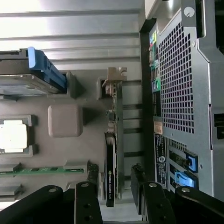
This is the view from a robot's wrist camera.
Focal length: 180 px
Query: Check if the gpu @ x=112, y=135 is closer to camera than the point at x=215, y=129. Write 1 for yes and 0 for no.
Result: 0
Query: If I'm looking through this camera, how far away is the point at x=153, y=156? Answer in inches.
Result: ~11.7 inches.
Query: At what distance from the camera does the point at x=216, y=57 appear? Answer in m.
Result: ~0.146 meters.
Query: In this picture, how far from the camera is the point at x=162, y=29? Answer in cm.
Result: ~24.7 centimeters.
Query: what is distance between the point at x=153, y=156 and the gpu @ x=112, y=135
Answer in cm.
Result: ~10.0 centimeters.
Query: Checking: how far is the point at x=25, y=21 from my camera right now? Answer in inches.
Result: ~11.8 inches.
